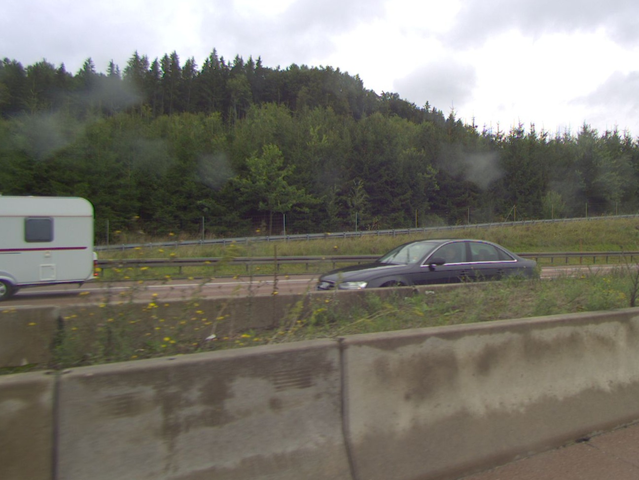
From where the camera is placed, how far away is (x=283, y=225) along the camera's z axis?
37.7 metres

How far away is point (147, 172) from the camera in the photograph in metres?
35.8

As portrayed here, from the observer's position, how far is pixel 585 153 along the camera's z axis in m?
50.7

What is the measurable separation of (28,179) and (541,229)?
35350 millimetres

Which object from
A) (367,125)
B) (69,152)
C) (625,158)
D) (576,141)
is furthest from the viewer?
(625,158)

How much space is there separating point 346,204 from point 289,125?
12166mm

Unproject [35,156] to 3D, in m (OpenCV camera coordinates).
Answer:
(-17.88, -5.12, 33.38)

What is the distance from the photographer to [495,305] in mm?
4544

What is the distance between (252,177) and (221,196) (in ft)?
9.22

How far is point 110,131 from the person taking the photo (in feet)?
132

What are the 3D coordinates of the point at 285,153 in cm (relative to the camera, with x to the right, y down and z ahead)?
(-285, -729, 4308)

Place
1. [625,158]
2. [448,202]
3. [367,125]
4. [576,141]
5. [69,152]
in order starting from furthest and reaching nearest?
[625,158]
[576,141]
[448,202]
[367,125]
[69,152]

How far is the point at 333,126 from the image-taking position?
48039mm

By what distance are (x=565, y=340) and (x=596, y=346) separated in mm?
349

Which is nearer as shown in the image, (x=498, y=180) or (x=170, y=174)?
(x=170, y=174)

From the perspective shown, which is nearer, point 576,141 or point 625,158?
point 576,141

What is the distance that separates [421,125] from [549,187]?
50.4 ft

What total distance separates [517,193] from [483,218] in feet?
15.7

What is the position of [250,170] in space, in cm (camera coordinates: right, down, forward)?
(-475, -475, 3508)

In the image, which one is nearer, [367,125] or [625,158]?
[367,125]

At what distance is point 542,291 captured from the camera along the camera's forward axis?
4720 mm

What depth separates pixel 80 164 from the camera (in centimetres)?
3514

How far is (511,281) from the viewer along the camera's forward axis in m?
5.93
